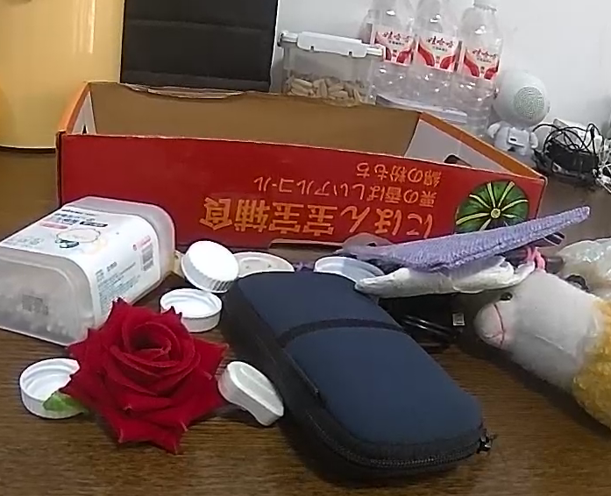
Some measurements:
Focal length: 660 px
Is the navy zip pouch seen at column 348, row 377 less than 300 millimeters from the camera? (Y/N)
Y
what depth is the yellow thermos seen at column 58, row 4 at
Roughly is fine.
556 millimeters
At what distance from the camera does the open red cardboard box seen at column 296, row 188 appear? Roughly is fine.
411 millimeters
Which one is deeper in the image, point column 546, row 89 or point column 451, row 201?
Point column 546, row 89
